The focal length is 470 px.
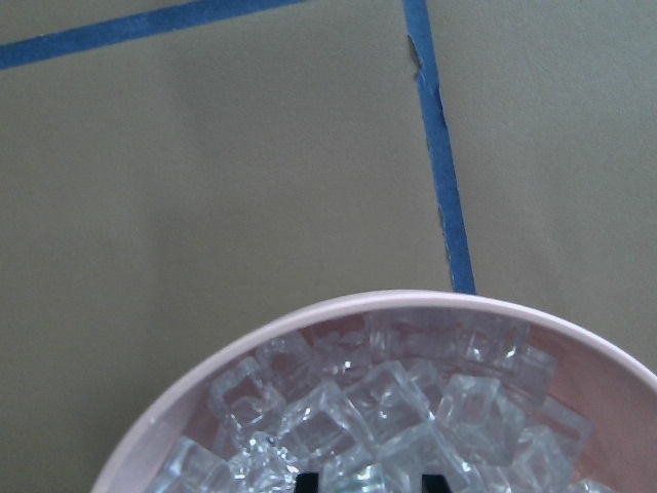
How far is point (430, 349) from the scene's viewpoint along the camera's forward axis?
0.17 meters

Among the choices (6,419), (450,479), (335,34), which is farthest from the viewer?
(6,419)

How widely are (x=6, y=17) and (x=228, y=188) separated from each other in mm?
122

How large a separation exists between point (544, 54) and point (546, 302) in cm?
11.4

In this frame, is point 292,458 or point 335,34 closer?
point 292,458

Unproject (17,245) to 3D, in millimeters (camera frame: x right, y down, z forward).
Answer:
(-146, 0, 222)

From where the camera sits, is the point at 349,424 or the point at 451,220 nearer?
the point at 349,424

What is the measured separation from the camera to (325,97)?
214 millimetres

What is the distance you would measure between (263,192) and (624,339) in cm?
18.7

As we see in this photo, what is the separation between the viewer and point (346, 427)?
0.17 meters

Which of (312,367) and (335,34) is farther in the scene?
(335,34)

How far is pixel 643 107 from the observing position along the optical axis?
215mm

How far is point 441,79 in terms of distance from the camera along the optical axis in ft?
0.70

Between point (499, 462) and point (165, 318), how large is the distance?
156 mm

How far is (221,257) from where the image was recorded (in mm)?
223

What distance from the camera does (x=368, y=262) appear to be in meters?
0.22

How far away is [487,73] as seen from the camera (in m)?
0.21

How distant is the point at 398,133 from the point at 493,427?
0.420ft

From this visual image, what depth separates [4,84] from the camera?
212mm

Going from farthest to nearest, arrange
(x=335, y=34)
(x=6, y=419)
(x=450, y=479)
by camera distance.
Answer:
(x=6, y=419)
(x=335, y=34)
(x=450, y=479)

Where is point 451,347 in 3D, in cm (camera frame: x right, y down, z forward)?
(4.2, 3.5, 16.3)

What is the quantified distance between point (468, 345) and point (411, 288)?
0.214ft

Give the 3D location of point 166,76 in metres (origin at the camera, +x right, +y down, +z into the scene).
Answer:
(-0.073, -0.075, 0.212)
